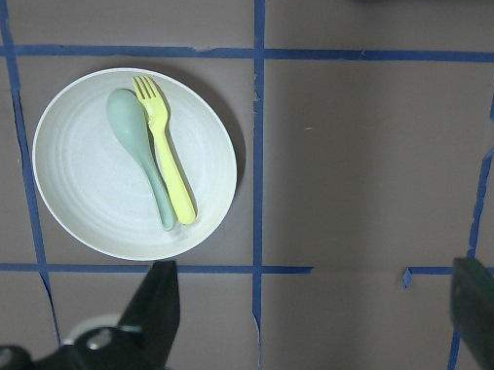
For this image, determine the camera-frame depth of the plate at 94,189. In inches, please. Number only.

18.6

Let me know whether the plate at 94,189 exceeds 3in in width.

yes

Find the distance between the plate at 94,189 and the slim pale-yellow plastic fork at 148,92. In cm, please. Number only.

12.1

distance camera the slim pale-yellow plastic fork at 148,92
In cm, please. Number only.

43.7

